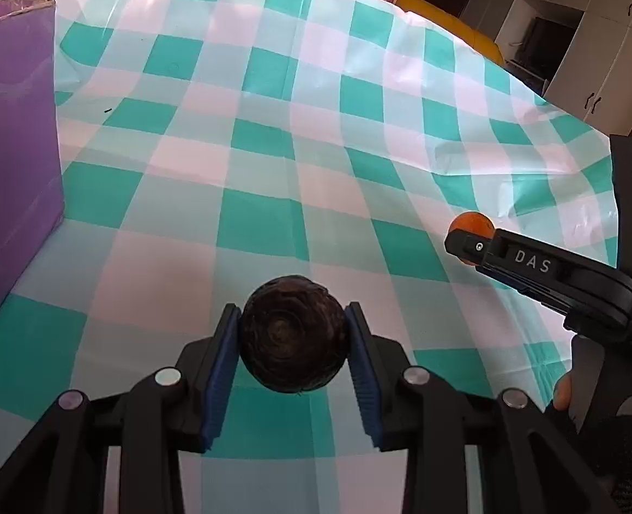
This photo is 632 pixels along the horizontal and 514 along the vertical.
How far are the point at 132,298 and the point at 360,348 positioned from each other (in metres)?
0.111

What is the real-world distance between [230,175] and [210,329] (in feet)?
0.416

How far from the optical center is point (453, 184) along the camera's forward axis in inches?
14.68

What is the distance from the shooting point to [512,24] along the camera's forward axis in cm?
220.8

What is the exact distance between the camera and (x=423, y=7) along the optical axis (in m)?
1.090

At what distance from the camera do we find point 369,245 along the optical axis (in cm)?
23.7

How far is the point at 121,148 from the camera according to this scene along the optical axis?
21.0 cm

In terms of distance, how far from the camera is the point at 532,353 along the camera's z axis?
0.727ft

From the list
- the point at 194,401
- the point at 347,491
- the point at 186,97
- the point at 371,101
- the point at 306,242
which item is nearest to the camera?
the point at 194,401

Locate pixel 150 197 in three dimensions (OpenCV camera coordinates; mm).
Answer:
(-104, -36, 191)

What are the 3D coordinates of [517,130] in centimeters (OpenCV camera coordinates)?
(30.1, -17.9, 40.6)

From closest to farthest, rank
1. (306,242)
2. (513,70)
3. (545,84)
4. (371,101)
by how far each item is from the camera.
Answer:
1. (306,242)
2. (371,101)
3. (545,84)
4. (513,70)

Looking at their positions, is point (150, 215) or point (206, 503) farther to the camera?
point (150, 215)

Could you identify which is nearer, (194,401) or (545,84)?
(194,401)

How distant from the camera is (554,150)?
0.367 metres

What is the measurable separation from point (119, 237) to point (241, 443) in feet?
0.405

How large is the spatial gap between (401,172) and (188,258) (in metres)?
0.251

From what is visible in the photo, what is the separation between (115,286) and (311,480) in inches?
4.97

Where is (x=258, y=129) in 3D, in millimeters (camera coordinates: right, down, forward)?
(-54, -120, 298)

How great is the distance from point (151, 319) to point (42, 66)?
0.124 meters

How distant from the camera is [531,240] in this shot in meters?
0.142

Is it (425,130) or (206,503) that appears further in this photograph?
(425,130)

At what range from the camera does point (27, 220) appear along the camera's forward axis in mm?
114
